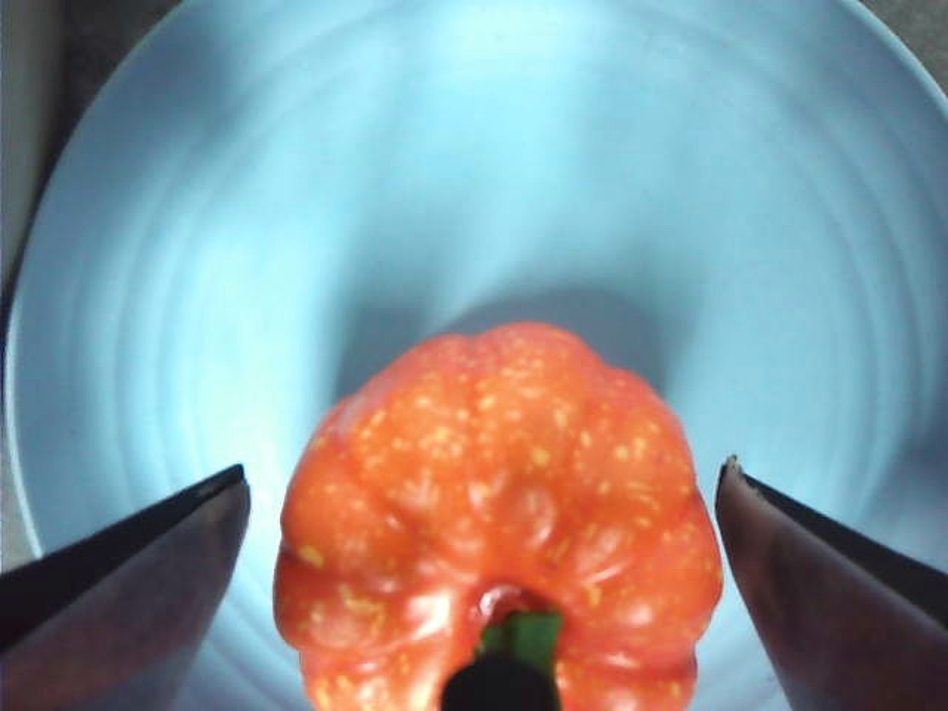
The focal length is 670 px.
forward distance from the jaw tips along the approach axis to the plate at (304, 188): 3.9 centimeters
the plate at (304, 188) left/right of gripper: left
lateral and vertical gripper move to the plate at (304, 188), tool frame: 4.1 centimeters to the left and 5.3 centimeters up
